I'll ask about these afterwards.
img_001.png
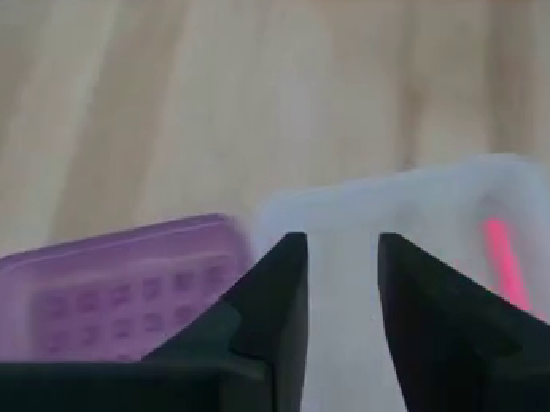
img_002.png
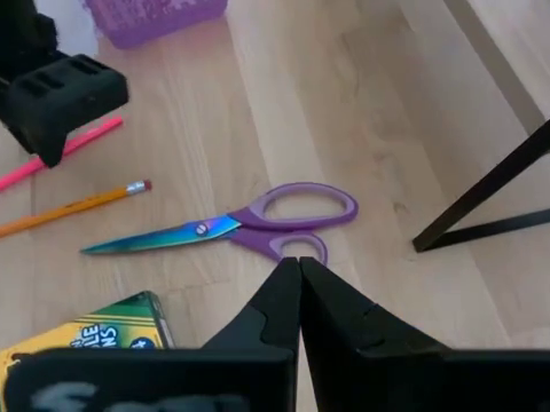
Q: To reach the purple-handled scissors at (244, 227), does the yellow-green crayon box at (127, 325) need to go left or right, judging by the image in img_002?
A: right
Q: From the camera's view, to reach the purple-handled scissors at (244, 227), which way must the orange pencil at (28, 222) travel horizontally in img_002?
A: right
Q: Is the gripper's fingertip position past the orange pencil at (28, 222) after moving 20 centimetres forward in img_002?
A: yes
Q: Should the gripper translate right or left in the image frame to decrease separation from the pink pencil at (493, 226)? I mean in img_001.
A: right
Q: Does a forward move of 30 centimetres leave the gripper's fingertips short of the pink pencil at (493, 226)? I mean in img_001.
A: no
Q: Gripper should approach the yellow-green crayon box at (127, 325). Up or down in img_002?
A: down
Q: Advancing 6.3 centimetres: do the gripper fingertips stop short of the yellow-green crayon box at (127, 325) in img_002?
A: yes
